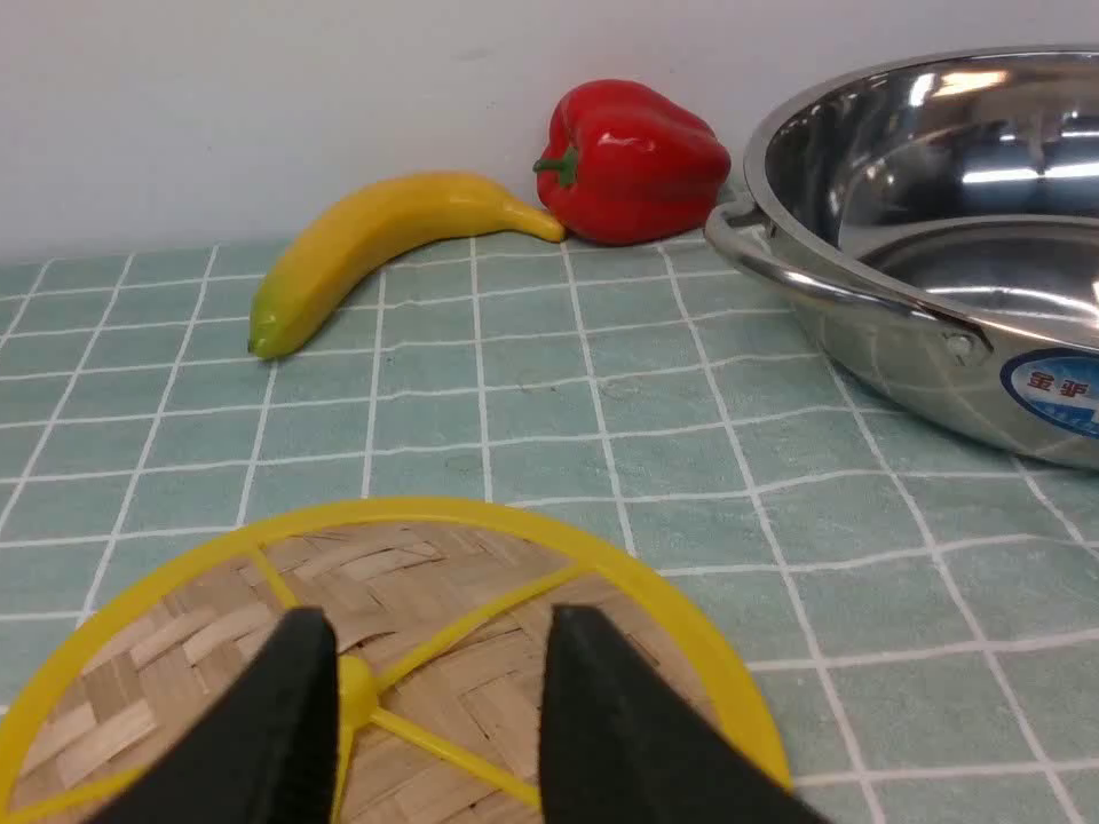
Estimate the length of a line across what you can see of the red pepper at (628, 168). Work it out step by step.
Real span ≈ 7.6 cm
Edge pixels: (593, 240), (664, 98)
Span in pixels = sqrt((664 - 593)^2 + (240 - 98)^2) = 159 px
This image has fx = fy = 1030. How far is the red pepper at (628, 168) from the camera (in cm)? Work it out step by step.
Distance from the camera = focal length * real span / span in pixels = 1030 * 7.6 / 159 = 49.2 cm
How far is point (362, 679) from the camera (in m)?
0.265
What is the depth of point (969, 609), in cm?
32.0
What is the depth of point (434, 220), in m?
0.539
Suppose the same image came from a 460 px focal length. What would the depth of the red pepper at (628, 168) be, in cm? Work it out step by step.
Distance from the camera = focal length * real span / span in pixels = 460 * 7.6 / 159 = 22.0 cm
